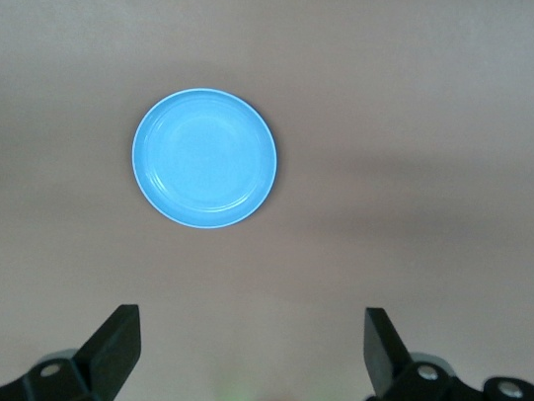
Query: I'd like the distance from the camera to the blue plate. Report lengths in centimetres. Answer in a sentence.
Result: The blue plate is at a depth of 54.0 centimeters.
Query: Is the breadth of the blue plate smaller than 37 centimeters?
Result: yep
